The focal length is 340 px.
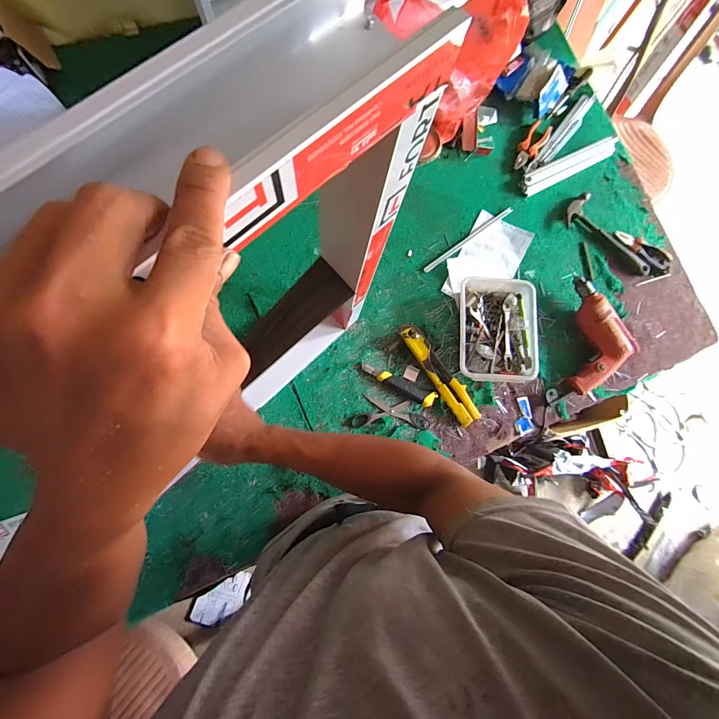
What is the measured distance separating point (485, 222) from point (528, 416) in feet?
1.518

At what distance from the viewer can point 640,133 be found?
3.902 feet

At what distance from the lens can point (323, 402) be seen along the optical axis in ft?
2.361

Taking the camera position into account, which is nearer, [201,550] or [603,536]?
[201,550]

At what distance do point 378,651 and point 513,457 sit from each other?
51.47 inches

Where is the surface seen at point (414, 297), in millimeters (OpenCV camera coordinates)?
(125, -140, 774)

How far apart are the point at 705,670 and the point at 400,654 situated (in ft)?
0.434

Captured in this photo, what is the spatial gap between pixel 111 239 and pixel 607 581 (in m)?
0.291

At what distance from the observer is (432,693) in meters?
0.166

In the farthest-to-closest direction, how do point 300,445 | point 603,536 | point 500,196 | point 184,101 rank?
point 603,536 > point 500,196 > point 300,445 > point 184,101

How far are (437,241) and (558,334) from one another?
0.359 m

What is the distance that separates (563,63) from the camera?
887 mm

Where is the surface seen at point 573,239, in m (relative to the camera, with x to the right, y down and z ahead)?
(0.523, -0.292, 0.834)

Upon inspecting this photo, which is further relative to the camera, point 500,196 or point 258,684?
point 500,196

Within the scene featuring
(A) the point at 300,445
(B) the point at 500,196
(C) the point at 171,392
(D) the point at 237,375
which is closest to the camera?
(C) the point at 171,392

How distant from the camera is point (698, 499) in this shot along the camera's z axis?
5.090 feet

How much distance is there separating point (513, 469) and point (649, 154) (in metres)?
1.218

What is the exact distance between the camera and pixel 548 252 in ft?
2.711

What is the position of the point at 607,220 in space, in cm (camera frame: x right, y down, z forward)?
(61.7, -34.7, 84.9)

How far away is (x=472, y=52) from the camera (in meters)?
0.727

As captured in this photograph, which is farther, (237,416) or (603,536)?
(603,536)

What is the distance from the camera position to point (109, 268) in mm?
116

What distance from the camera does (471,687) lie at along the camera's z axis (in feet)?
0.541
